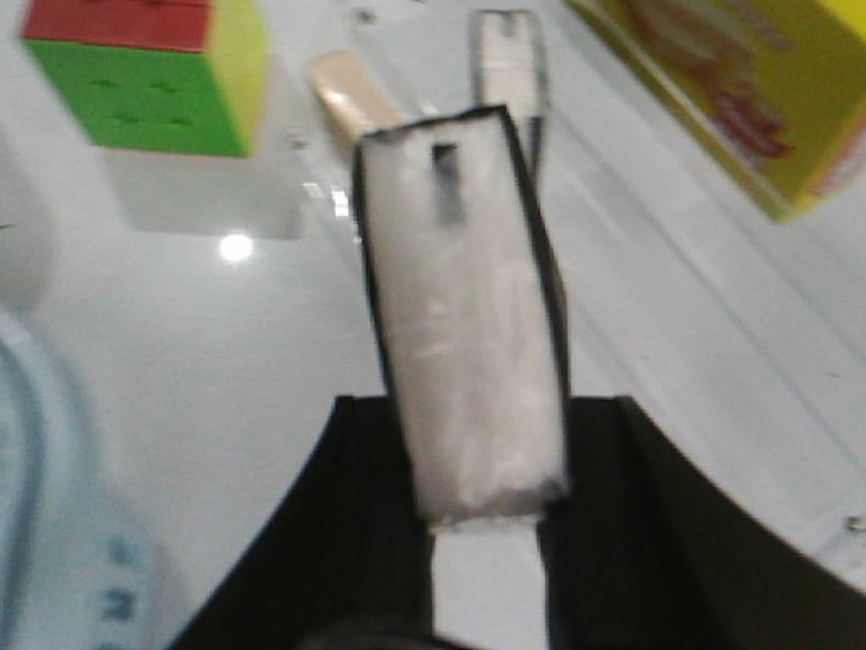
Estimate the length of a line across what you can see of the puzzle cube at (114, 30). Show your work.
True size ≈ 12.5 cm
Opposite edges: (25, 25), (266, 41)
Size in the image = √((266 − 25)² + (41 − 25)²) = 242 px
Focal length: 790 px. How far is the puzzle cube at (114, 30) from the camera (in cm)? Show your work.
Distance from the camera = focal length × true size / size in the image = 790 × 12.5 / 242 = 40.8 cm
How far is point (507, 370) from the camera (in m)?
0.092
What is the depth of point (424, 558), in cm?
8.4
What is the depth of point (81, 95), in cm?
41.3
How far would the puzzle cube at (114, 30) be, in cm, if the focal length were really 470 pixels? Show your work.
Distance from the camera = focal length × true size / size in the image = 470 × 12.5 / 242 = 24.3 cm
